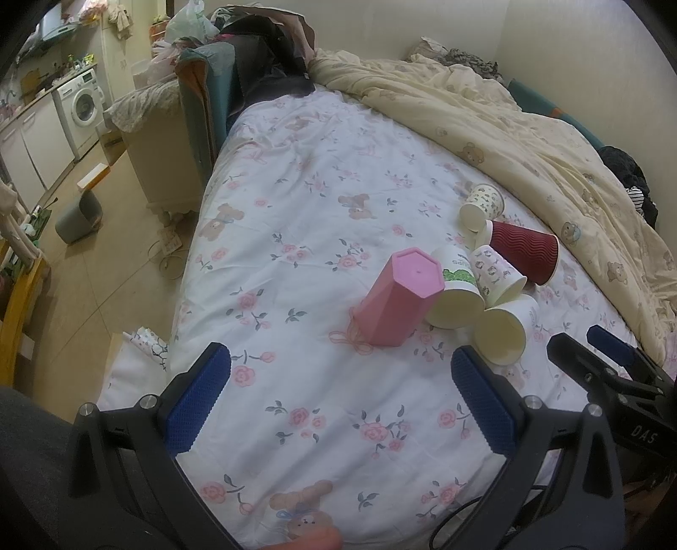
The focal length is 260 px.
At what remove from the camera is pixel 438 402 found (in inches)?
9.09

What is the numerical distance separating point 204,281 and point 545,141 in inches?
41.03

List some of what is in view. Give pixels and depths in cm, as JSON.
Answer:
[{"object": "lilac-patterned cup", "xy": [497, 273], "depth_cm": 27.5}, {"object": "ribbed red cup", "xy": [522, 251], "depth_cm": 31.2}, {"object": "floral bed sheet", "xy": [296, 219], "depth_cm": 34.6}, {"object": "small patterned cup", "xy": [482, 202], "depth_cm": 36.9}, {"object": "white cup", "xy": [504, 331], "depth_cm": 24.1}, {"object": "green-printed cup", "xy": [455, 291], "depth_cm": 24.3}]

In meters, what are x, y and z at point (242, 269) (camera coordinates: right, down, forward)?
(-0.108, -0.003, 0.277)

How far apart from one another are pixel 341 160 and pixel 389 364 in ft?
1.197

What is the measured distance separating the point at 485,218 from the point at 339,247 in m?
0.242

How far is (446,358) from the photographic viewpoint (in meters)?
0.264

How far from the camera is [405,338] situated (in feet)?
0.857

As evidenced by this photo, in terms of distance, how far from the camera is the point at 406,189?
1.434 feet

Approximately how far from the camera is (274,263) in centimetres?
29.9

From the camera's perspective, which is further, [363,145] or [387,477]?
[363,145]

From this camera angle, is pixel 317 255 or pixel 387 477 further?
pixel 317 255

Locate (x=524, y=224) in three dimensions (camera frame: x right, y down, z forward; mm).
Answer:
(363, -92, 413)

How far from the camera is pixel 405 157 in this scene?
504mm

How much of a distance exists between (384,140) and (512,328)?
0.476 meters

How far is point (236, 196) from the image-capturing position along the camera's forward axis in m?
0.342

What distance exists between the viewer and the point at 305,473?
166 millimetres

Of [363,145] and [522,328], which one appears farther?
[363,145]
